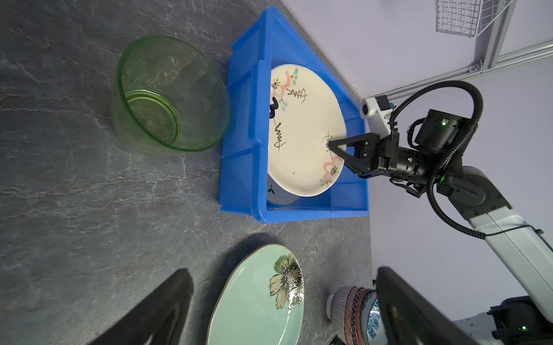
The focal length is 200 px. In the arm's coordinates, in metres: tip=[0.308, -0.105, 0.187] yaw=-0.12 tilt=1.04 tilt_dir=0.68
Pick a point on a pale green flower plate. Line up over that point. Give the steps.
Pale green flower plate: pixel (258, 313)
Where the gripper would land: (149, 244)
Error right in the image ≈ 0.156 m
Error up in the image ≈ -0.111 m
Image right, in the arm's axes = (cos(yaw), sin(yaw)) = (cos(-0.12), sin(-0.12)) = (0.993, -0.120)
Image up, in the arm's axes = (-sin(yaw), cos(yaw)) = (0.120, 0.993)
Move = error right × image right + error up × image up = 0.156 × (0.993, -0.120) + (-0.111) × (0.120, 0.993) = (0.142, -0.129) m
New position = tip + move = (0.308, -0.105) + (0.142, -0.129) = (0.450, -0.234) m
Length of the move = √(0.142² + (-0.129)²) = 0.192 m
Lined up already (within 0.02 m)? 0.192 ≥ 0.02, so no
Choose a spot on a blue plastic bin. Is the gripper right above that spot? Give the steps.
Blue plastic bin: pixel (258, 44)
Where the gripper would land: (149, 244)
Error right in the image ≈ 0.059 m
Error up in the image ≈ 0.213 m
Image right, in the arm's axes = (cos(yaw), sin(yaw)) = (cos(-0.12), sin(-0.12)) = (0.993, -0.120)
Image up, in the arm's axes = (-sin(yaw), cos(yaw)) = (0.120, 0.993)
Move = error right × image right + error up × image up = 0.059 × (0.993, -0.120) + 0.213 × (0.120, 0.993) = (0.084, 0.204) m
New position = tip + move = (0.308, -0.105) + (0.084, 0.204) = (0.392, 0.099) m
Length of the move = √(0.084² + 0.204²) = 0.221 m
Lined up (within 0.02 m)? 0.221 ≥ 0.02, so no
